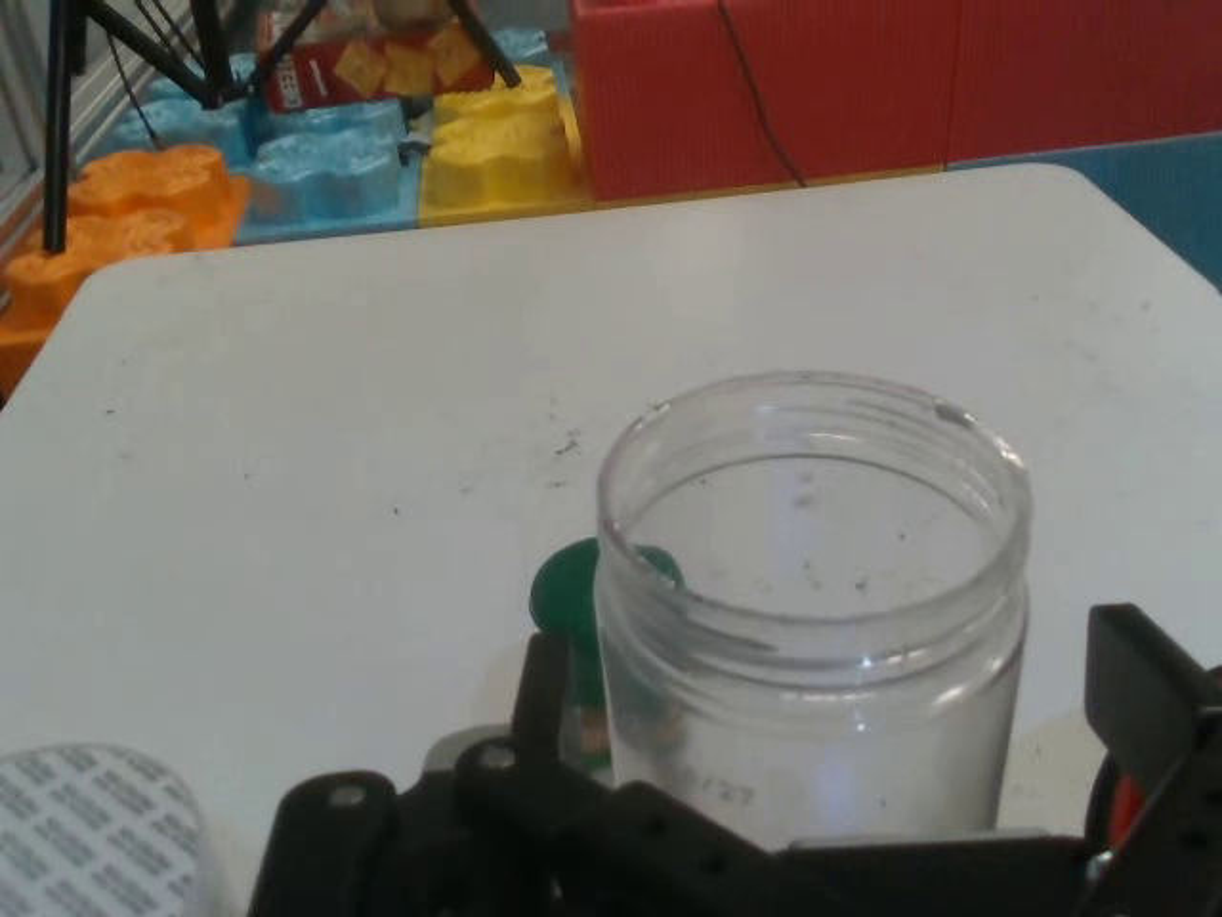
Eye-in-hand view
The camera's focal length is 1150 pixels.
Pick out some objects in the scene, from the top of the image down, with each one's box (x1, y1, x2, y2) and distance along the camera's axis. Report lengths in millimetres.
1. red box: [571, 0, 959, 201], 886 mm
2. red box: [949, 0, 1222, 160], 919 mm
3. black tripod: [44, 0, 521, 254], 976 mm
4. red cracker box: [258, 2, 493, 113], 1024 mm
5. blue plastic block: [493, 27, 552, 67], 1168 mm
6. yellow plastic block: [418, 67, 594, 225], 936 mm
7. blue plastic block: [97, 97, 252, 168], 1015 mm
8. blue plastic block: [265, 99, 407, 141], 1030 mm
9. blue plastic block: [237, 128, 420, 245], 911 mm
10. blue plastic block: [949, 134, 1222, 287], 978 mm
11. orange plastic block: [69, 145, 248, 248], 915 mm
12. orange plastic block: [0, 210, 193, 332], 780 mm
13. orange plastic block: [0, 327, 50, 401], 787 mm
14. green object: [529, 539, 684, 709], 265 mm
15. white printed lid: [0, 745, 229, 917], 196 mm

